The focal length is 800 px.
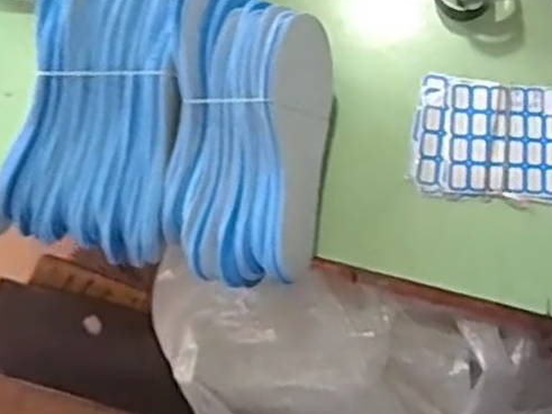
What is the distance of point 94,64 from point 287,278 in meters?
0.270

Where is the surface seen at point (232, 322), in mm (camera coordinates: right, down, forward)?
(-39, 116, 863)

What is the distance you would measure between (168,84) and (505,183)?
1.121 ft

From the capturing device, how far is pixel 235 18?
0.785 m

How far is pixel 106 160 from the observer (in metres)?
0.807

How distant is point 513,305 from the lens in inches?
30.47

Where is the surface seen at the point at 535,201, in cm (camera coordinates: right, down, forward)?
(26.1, -0.3, 77.9)

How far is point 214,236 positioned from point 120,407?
74.6cm

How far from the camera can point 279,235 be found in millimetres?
761

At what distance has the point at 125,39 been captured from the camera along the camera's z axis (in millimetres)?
794

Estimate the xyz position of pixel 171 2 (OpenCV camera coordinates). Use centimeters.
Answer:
(-9.4, -19.3, 77.8)

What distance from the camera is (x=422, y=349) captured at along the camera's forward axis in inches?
32.59

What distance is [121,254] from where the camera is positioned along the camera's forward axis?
2.636 feet

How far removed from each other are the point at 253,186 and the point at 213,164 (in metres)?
0.045

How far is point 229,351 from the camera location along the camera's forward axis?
2.842 ft

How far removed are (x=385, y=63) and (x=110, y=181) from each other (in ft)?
0.977

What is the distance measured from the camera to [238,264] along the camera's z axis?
0.772m

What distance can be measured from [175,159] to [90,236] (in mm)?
106
